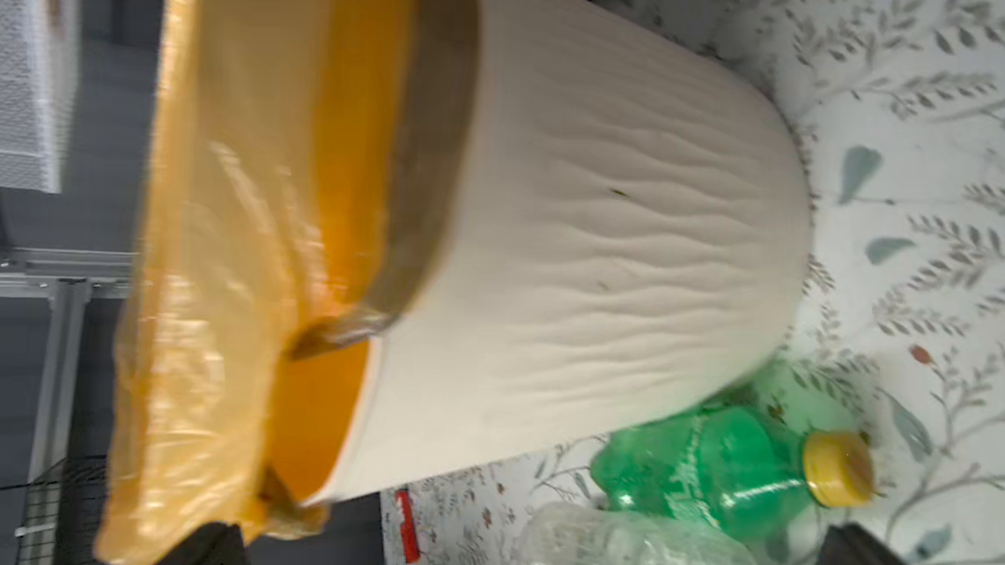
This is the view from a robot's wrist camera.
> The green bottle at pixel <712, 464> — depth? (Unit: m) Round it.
0.29
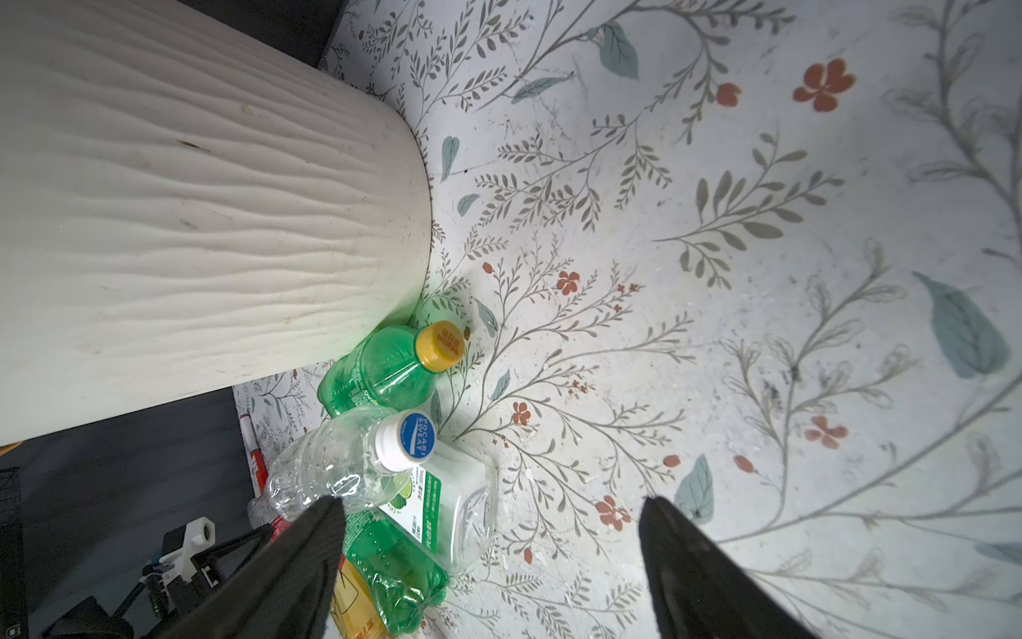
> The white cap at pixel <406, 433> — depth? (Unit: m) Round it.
0.21
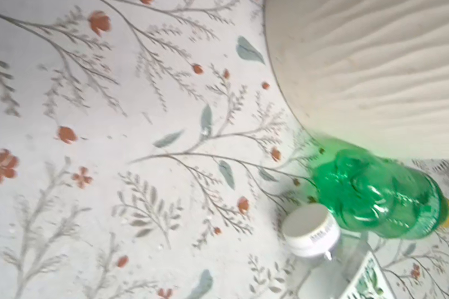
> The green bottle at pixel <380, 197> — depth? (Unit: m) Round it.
0.29
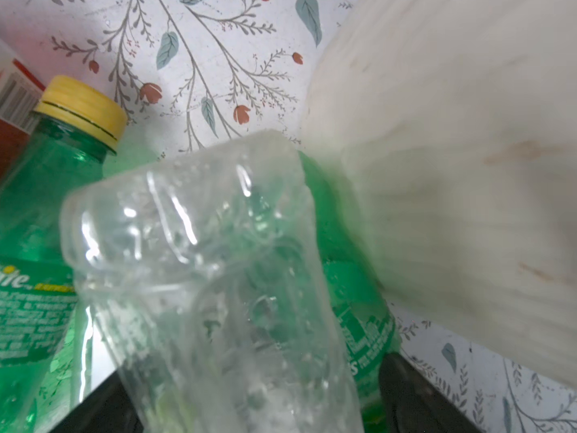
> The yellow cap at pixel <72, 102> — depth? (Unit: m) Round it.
0.11
